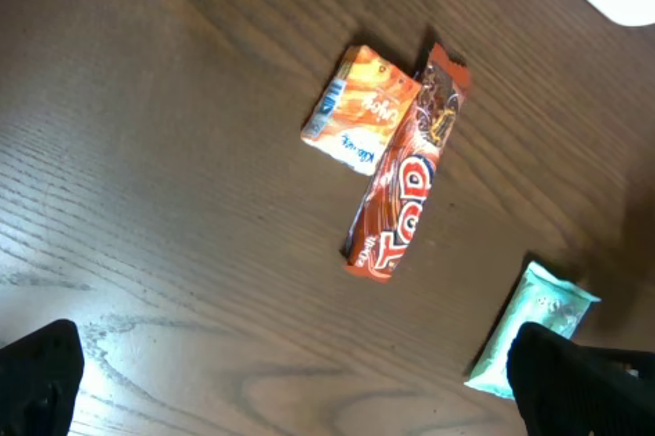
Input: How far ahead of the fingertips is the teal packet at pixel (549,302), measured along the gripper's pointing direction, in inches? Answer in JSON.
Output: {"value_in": 10.6}
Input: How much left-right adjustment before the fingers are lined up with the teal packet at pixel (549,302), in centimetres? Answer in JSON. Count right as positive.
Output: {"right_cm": 24.8}
